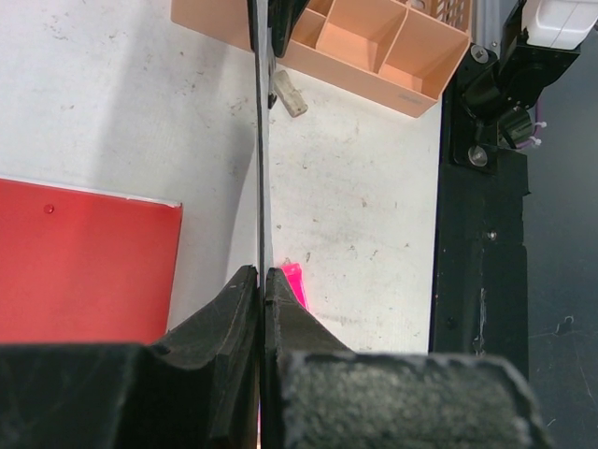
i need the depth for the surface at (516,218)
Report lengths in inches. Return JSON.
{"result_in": 21.5}
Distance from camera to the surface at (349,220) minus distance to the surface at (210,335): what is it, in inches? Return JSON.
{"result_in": 15.0}
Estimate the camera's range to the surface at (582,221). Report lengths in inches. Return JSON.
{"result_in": 23.1}
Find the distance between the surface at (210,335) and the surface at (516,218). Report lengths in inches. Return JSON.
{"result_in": 21.9}
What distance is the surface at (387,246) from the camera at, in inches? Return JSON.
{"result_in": 18.6}
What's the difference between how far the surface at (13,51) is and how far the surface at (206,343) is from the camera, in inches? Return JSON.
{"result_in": 12.0}
